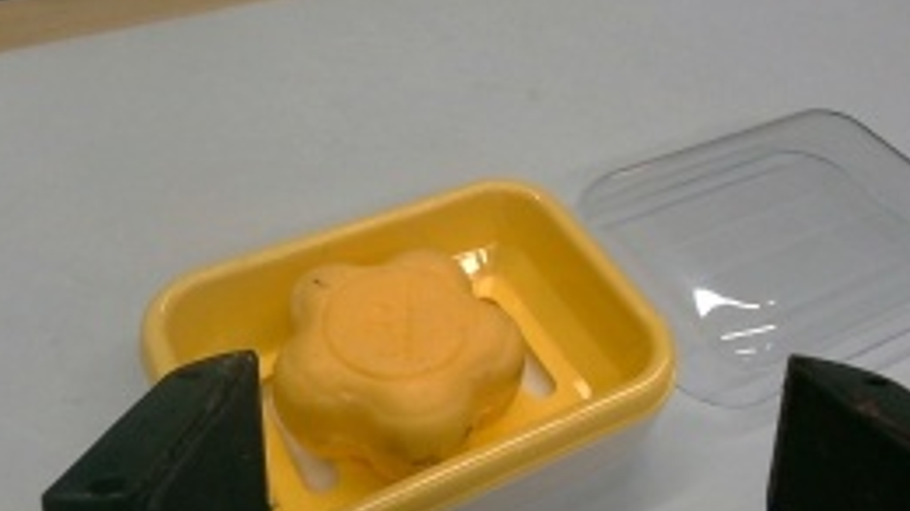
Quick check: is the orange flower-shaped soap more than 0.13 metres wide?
no

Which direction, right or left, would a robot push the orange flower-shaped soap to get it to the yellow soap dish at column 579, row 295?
right

